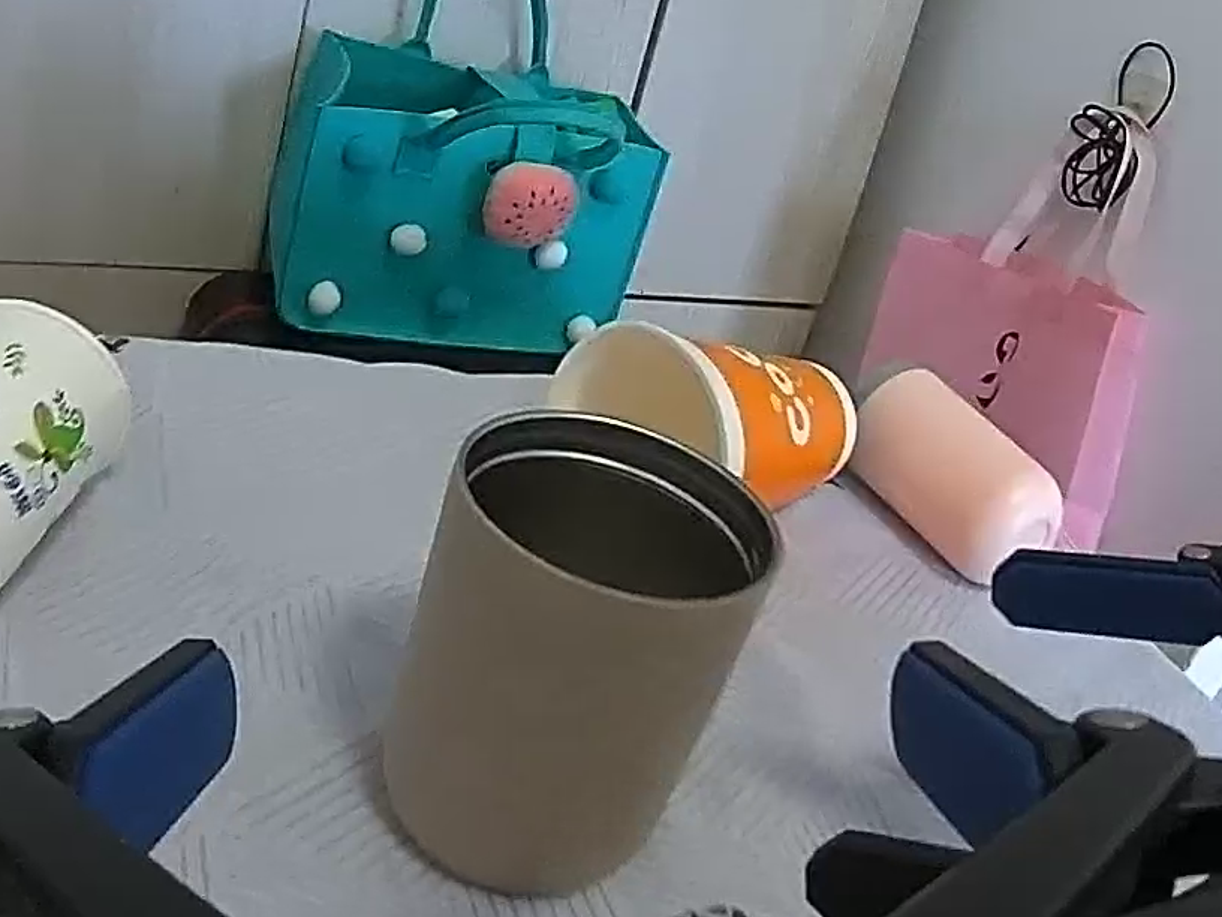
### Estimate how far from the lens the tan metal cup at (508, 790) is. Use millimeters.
236 mm or so.

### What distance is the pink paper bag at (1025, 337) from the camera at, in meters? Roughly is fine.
It's about 0.98 m away.

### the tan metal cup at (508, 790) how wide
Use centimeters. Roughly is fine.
About 7 cm, judging by the image.

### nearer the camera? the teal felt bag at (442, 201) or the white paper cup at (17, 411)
Going with the white paper cup.

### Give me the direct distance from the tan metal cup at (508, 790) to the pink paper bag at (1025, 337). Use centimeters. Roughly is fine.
approx 88 cm

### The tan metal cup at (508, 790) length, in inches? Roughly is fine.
Roughly 5 in.

